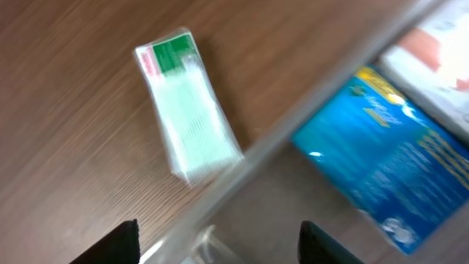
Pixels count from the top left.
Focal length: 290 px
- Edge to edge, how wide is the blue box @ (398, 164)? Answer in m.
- Roughly 0.110 m
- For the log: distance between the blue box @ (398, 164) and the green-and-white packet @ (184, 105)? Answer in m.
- Roughly 0.166 m
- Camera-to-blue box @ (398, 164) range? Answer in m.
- Roughly 0.199 m
